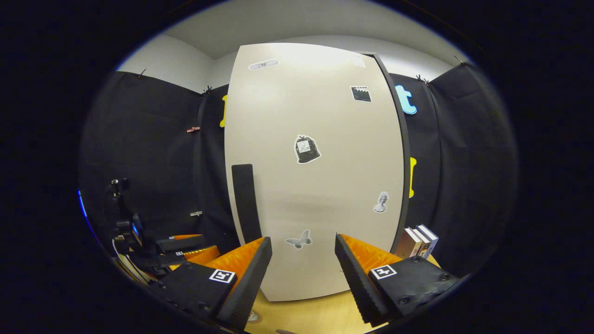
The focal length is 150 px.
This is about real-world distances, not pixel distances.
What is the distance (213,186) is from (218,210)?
8.00 inches

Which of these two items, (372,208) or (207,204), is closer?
(372,208)

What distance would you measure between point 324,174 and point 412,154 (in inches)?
31.03

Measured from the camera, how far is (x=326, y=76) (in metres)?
0.287

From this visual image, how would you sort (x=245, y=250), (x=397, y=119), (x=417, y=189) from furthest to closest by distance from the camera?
(x=417, y=189)
(x=397, y=119)
(x=245, y=250)

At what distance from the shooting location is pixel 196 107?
894 millimetres

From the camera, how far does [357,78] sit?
0.272m

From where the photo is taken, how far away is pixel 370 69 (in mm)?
256

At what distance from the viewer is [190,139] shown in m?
0.892

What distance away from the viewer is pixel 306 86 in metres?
0.299

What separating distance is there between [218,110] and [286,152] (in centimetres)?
92.0

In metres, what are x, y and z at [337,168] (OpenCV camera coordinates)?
(0.081, -0.006, 0.300)

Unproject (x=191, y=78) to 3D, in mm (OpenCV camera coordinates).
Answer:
(-976, -957, 833)

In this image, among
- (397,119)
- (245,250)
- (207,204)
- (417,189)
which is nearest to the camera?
(245,250)

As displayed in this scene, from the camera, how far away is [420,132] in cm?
70.1

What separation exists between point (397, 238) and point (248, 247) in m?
0.348

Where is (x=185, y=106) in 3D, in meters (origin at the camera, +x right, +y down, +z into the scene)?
(-0.858, -0.558, 0.793)

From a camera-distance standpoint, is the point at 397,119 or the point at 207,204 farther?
the point at 207,204

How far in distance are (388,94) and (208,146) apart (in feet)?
3.526

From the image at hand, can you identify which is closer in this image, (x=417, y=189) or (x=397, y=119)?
(x=397, y=119)

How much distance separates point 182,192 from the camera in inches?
32.02

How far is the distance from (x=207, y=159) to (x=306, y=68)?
93.5 centimetres

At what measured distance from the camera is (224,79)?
96.8 centimetres
